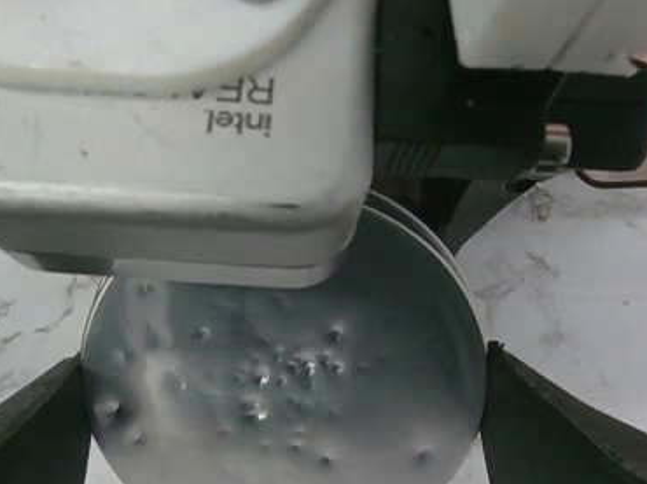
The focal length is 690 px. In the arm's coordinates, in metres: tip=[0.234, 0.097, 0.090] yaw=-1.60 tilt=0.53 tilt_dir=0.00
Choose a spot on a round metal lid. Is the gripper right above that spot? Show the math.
Round metal lid: pixel (287, 421)
Going straight down, the gripper lands at: (288, 375)
Offset right in the picture ≈ 0.000 m
Offset up in the picture ≈ -0.006 m
Picture right, in the arm's axes = (cos(yaw), sin(yaw)) = (cos(-1.60), sin(-1.60)) = (-0.029, -1.000)
Picture up, in the arm's axes = (-sin(yaw), cos(yaw)) = (1.000, -0.029)
Move = offset right * picture right + offset up * picture up = 0.000 * (-0.029, -1.000) + (-0.006) * (1.000, -0.029) = (-0.006, 0.000) m
New position = tip + move = (0.234, 0.097) + (-0.006, 0.000) = (0.228, 0.097) m
Distance to move = sqrt((-0.006)^2 + 0.000^2) = 0.006 m
Lined up (within 0.02 m)? 0.006 < 0.02, so yes
